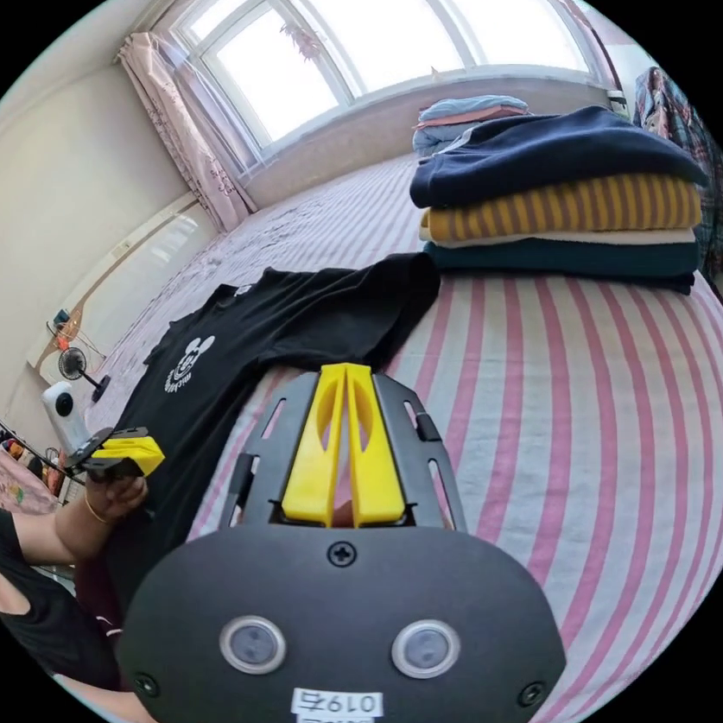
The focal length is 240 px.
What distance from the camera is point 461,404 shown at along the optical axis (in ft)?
0.549

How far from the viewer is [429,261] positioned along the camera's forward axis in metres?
0.249

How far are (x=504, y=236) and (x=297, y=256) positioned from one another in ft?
1.546

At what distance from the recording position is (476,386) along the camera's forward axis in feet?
0.563

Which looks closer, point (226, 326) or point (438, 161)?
point (438, 161)

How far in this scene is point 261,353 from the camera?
0.295m

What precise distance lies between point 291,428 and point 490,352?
0.560ft

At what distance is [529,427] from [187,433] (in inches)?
15.08

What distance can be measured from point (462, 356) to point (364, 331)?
104 millimetres

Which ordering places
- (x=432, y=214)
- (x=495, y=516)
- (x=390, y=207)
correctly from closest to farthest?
(x=495, y=516) < (x=432, y=214) < (x=390, y=207)

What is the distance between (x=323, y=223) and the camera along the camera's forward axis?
2.119 ft

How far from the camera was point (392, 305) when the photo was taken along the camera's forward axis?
26.4 centimetres

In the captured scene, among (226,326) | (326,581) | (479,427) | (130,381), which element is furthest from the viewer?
(130,381)

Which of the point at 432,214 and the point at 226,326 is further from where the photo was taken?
the point at 226,326

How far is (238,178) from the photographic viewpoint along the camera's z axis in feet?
4.975

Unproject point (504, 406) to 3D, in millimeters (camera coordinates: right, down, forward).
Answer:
(100, 30, 151)

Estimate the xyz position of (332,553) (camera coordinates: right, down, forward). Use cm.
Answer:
(-0.6, 4.2, 4.3)

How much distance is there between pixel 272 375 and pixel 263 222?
1325 millimetres

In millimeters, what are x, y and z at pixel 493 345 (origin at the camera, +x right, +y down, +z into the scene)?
(112, -14, 188)

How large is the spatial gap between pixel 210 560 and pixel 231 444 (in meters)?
0.227

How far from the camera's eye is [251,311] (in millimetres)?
423

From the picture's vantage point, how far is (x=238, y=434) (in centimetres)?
23.5

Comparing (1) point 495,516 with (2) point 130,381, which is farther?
(2) point 130,381
